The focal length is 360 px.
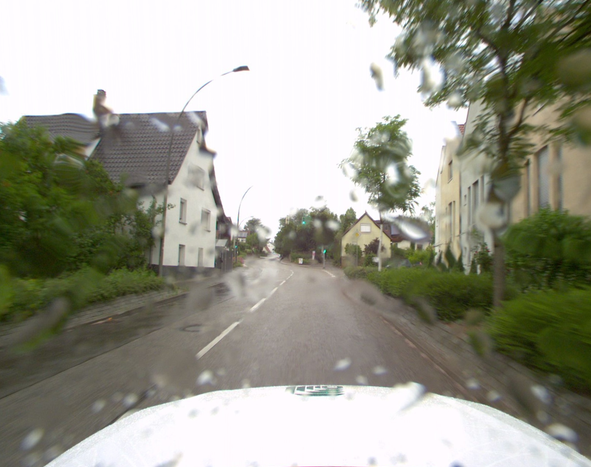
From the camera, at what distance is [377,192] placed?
1516 centimetres

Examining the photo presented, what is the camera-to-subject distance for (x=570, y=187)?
33.5 ft

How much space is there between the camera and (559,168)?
1114 cm

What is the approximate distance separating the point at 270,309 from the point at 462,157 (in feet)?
19.9

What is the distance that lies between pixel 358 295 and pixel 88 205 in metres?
10.8

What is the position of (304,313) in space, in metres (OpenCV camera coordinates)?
(0.25, 2.03, 9.00)

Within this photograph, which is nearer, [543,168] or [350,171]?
[543,168]

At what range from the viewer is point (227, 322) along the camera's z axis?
8.01 m

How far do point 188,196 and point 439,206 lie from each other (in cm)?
2010

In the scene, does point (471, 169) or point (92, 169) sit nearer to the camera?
point (92, 169)

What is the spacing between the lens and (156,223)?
16571 mm

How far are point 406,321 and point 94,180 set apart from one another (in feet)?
43.2

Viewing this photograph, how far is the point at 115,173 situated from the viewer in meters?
17.9

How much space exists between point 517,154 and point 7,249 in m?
13.4

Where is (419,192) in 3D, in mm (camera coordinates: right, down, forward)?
(5553, -1800, 15802)

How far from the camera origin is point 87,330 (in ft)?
28.0

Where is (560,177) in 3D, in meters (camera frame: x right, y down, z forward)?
(8.44, -1.74, 11.09)

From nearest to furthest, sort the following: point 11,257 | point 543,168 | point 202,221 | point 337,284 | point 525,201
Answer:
point 11,257, point 543,168, point 525,201, point 337,284, point 202,221

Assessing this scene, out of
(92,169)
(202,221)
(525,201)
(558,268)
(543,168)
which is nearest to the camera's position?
(558,268)

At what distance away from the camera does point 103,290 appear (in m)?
9.20

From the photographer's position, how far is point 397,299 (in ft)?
28.7

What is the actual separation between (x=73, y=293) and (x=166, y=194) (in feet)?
29.0

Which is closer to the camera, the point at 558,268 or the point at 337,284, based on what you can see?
the point at 558,268
